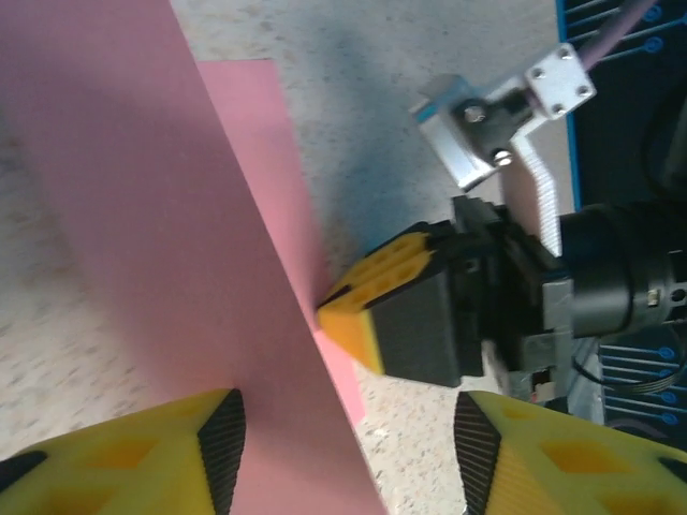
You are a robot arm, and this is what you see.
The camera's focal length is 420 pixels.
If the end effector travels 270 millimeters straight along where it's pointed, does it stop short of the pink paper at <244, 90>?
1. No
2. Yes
1
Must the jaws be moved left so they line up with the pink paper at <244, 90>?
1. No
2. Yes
2
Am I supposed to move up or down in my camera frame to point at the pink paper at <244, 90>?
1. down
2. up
2
